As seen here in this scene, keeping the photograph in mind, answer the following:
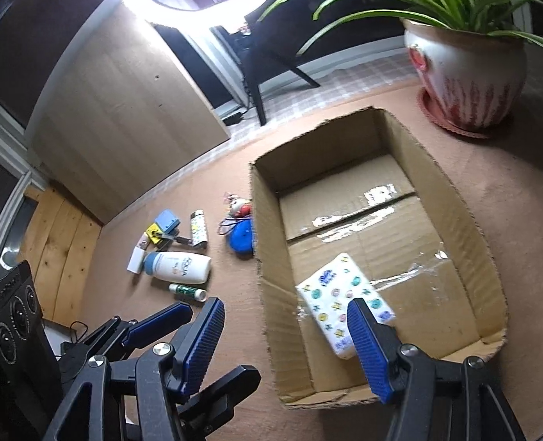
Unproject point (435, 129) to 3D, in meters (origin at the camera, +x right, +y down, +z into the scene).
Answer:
(0.213, -0.126, 0.250)

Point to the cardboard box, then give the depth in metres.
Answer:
(463, 218), 0.141 metres

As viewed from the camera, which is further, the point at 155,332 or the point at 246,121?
the point at 246,121

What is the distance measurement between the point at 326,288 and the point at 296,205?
0.420ft

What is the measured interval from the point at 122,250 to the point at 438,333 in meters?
0.61

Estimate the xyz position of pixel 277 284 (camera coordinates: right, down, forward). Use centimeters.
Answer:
(0.5, 5.7, 21.1)

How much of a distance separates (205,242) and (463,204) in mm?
310

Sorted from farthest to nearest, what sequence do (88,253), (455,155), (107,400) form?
(88,253) > (455,155) > (107,400)

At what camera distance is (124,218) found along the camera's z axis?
59.3 cm

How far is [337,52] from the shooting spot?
455 mm

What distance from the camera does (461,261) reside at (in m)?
0.15

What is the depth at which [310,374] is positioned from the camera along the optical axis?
181mm

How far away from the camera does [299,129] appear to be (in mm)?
380

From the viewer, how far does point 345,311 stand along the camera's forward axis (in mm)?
169

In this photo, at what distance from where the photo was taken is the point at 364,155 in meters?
0.28

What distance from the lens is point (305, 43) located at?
447 mm

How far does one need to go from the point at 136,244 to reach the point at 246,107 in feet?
1.32

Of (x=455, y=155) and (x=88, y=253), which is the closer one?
(x=455, y=155)

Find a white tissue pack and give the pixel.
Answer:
(343, 300)
